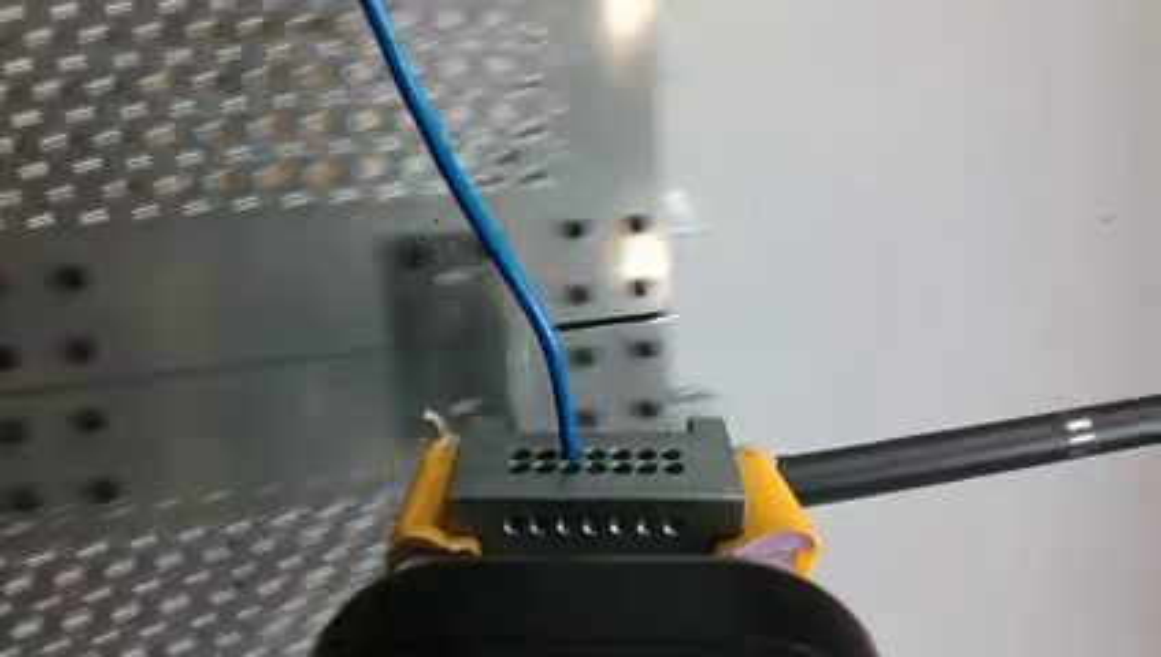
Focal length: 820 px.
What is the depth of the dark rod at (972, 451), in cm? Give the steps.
Actual size ≈ 2.6 cm
Endpoints: (969, 428), (976, 473)
Size in the image = sqrt((976 - 969)^2 + (473 - 428)^2) = 46 px
Distance from the camera = focal length * actual size / size in the image = 820 * 2.6 / 46 = 46.3 cm
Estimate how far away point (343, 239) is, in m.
0.363
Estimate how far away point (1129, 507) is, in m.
0.506
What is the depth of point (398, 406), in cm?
37.7
